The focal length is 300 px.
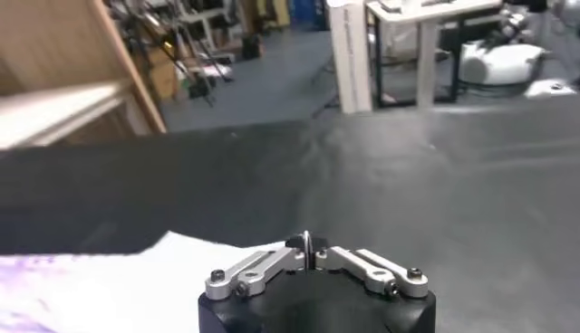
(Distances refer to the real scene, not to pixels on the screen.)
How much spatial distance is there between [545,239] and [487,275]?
0.057m

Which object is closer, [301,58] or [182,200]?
[182,200]

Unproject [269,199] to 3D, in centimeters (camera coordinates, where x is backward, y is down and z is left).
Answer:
(-32.0, 3.0, 2.4)

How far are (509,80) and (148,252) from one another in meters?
2.659

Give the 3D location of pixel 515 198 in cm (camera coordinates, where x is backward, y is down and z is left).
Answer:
(-25.4, 2.3, -19.2)

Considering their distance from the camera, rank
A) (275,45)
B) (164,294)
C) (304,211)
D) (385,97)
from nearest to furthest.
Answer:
(164,294)
(304,211)
(385,97)
(275,45)

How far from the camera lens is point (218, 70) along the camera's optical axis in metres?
3.906

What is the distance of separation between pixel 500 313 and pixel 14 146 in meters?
1.016

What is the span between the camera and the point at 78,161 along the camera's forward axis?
0.508 m

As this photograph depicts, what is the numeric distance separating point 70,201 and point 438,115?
20.01 inches

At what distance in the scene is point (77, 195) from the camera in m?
0.409

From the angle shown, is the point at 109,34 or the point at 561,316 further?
the point at 109,34

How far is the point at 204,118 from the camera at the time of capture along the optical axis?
3.007m

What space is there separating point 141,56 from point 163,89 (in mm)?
781

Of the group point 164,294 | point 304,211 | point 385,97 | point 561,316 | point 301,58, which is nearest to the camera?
point 561,316

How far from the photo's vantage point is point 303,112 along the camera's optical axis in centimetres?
261.4

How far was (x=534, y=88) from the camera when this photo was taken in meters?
1.588

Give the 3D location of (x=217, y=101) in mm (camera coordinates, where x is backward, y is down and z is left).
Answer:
(-3334, -782, 834)

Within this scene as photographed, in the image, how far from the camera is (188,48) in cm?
404.7

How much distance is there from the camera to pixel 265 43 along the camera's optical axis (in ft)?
18.197

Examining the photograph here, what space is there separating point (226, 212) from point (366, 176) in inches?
6.08

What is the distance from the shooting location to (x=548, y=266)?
19.9cm
